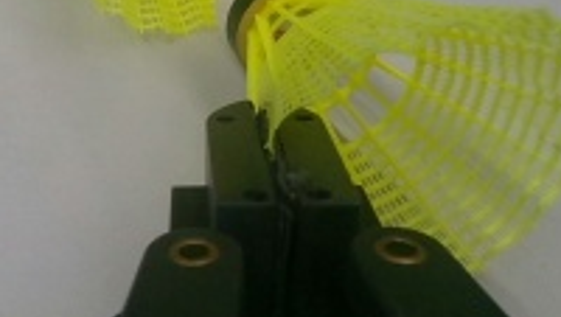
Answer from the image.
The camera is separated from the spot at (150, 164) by 0.136 m.
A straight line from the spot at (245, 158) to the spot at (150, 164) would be 0.054 m long.
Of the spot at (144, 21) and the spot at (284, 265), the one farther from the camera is the spot at (144, 21).
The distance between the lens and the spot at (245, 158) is 0.088 m.
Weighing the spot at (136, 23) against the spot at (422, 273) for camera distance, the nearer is the spot at (422, 273).
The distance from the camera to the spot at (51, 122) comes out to 0.140 m.
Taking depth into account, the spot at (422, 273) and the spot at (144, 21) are 0.113 m apart.
